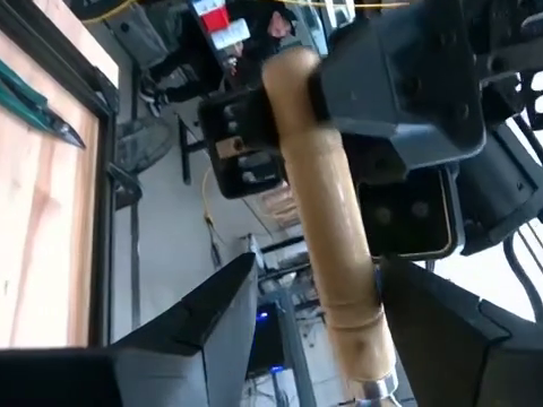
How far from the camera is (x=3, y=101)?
16.67 inches

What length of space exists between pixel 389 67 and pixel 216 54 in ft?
8.07

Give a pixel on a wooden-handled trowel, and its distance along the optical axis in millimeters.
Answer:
[319,215], 93 millimeters

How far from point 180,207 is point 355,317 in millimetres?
3087

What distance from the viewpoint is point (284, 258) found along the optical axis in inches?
194.19

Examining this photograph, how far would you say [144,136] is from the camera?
165.6cm

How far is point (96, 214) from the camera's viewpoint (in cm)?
52.3

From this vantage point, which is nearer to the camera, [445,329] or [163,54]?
[445,329]

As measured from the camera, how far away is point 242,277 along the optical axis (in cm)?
8.8

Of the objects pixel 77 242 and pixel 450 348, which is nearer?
pixel 450 348

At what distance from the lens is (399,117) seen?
0.11 meters

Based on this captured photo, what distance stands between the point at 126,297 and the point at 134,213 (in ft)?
1.94

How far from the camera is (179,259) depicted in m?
2.76

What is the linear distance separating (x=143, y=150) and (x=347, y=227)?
178.3cm

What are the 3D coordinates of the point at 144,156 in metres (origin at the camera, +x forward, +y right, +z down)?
(1.802, -0.610, -0.226)

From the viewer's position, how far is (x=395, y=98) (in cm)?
11.3

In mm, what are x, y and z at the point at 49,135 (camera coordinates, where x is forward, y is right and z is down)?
(485, -285, -88)

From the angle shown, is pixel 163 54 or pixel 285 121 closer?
pixel 285 121
